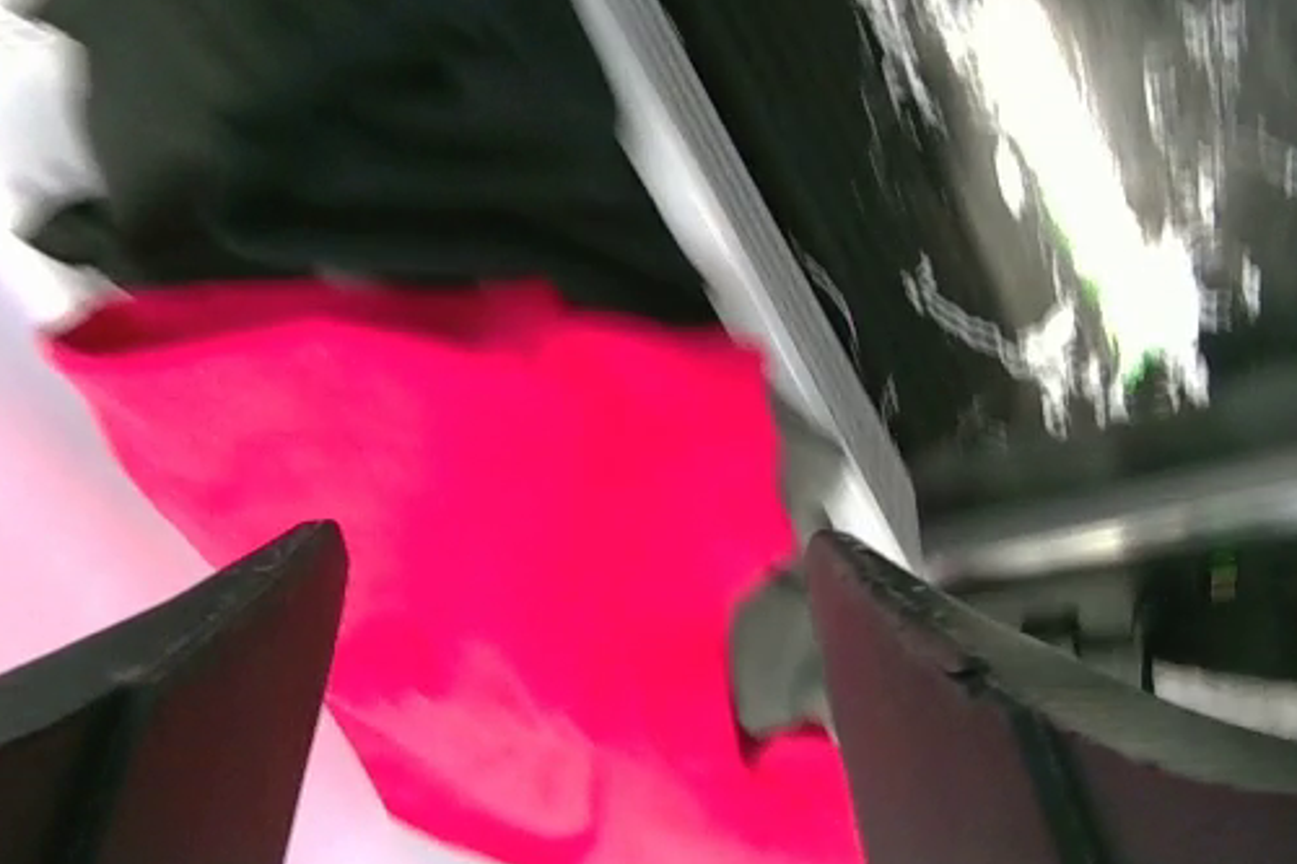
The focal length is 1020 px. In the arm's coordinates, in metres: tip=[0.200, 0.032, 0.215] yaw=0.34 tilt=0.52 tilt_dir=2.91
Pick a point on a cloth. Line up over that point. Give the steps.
Cloth: at (309, 107)
Going straight down, the gripper lands at: (882, 124)
Offset right in the image ~ -0.096 m
Offset up in the image ~ 0.031 m
Image right, in the arm's axes = (cos(yaw), sin(yaw)) = (cos(0.34), sin(0.34)) = (0.943, 0.333)
Image up, in the arm's axes = (-sin(yaw), cos(yaw)) = (-0.333, 0.943)
Move = offset right * image right + offset up * image up = -0.096 * (0.943, 0.333) + 0.031 * (-0.333, 0.943) = (-0.101, -0.003) m
Goal = tip + move = (0.200, 0.032) + (-0.101, -0.003) = (0.099, 0.029) m
Distance to move = sqrt((-0.101)**2 + (-0.003)**2) = 0.101 m
Lined up already (within 0.02 m)? 0.101 >= 0.02, so no
